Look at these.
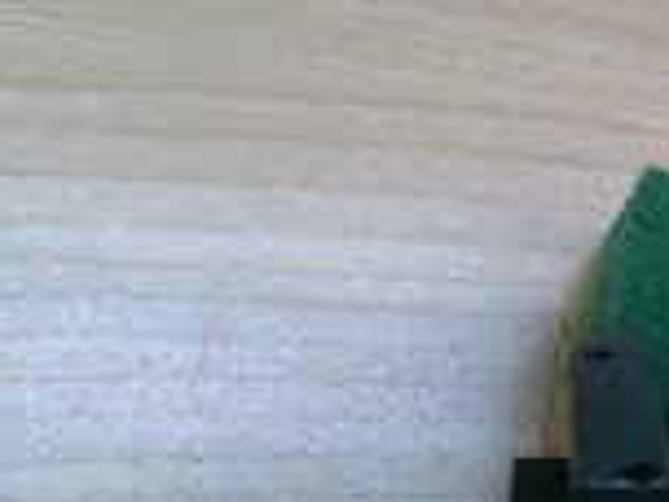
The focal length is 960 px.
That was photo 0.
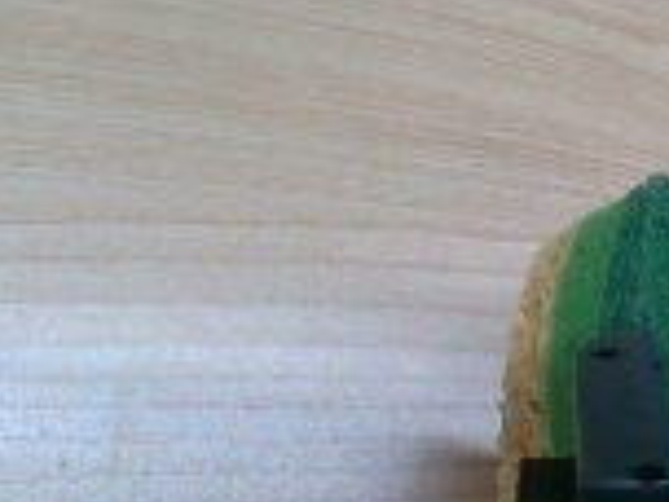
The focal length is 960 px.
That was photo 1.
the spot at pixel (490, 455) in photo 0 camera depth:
12.8 cm
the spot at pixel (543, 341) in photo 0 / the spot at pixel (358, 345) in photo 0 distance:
2.7 cm
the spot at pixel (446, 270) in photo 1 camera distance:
18.5 cm
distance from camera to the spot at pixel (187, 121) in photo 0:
15.2 cm
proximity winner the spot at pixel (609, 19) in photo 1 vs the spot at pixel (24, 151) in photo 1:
the spot at pixel (24, 151) in photo 1
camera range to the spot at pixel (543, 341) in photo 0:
13.8 cm
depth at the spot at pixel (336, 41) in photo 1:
21.4 cm
